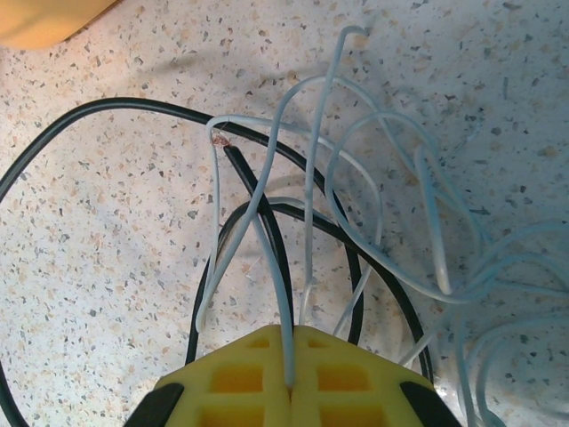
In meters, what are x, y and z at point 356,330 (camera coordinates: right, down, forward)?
(0.022, 0.036, 0.110)

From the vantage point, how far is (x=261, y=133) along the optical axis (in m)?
0.118

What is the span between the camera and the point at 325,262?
4.55 inches

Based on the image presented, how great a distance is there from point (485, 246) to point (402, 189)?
2.9 centimetres

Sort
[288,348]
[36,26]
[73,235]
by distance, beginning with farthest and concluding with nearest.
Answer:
[73,235] > [36,26] > [288,348]

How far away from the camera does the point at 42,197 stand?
16.1 centimetres

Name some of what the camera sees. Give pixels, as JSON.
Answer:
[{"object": "whitish cable", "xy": [268, 250]}]

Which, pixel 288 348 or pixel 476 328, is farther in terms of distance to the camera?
pixel 476 328

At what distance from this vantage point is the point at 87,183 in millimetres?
151

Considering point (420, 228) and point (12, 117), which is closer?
point (420, 228)

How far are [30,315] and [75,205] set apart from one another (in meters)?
0.064

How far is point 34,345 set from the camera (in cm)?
17.0

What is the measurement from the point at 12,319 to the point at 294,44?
0.188m

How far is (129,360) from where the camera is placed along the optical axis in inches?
5.85

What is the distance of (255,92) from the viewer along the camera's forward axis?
12.1 centimetres

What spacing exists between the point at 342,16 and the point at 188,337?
0.418 feet

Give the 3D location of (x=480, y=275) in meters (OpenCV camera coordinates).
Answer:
(0.056, 0.017, 0.100)

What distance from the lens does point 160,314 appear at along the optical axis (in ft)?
0.463
